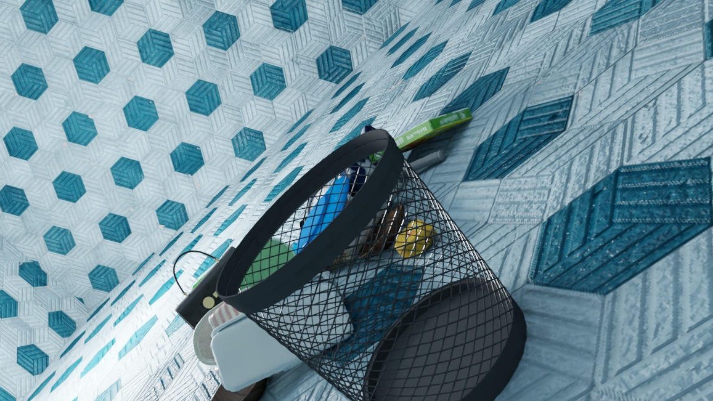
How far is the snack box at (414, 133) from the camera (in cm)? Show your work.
Edge pixels: (370, 158), (469, 109)
Real size ≈ 21.7 cm
Size in pixels = √((469 - 370)² + (158 - 109)²) = 110 px
Focal length ≈ 570 px
Depth = focal length × real size / size in pixels = 570 × 21.7 / 110 = 112.4 cm
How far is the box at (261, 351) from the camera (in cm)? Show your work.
Edge pixels: (217, 365), (343, 301)
Real size ≈ 21.2 cm
Size in pixels = √((343 - 217)² + (365 - 301)²) = 141 px
Depth = focal length × real size / size in pixels = 570 × 21.2 / 141 = 85.7 cm
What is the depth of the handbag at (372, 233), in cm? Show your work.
Edge pixels: (396, 202), (333, 269)
Real size ≈ 16.4 cm
Size in pixels = √((396 - 333)² + (269 - 202)²) = 92 px
Depth = focal length × real size / size in pixels = 570 × 16.4 / 92 = 101.6 cm
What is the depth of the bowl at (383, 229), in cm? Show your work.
Edge pixels: (401, 204), (369, 256)
Real size ≈ 9.8 cm
Size in pixels = √((401 - 369)² + (256 - 204)²) = 61 px
Depth = focal length × real size / size in pixels = 570 × 9.8 / 61 = 91.6 cm
